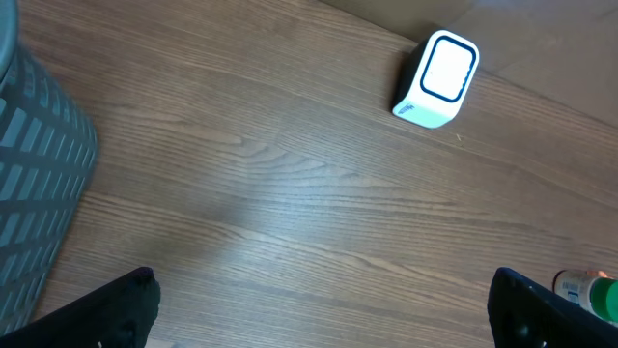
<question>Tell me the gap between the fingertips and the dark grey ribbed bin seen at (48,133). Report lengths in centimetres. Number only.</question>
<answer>26.4</answer>
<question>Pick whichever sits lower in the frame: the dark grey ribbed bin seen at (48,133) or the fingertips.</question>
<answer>the fingertips</answer>
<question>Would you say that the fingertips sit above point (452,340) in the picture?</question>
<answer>yes</answer>
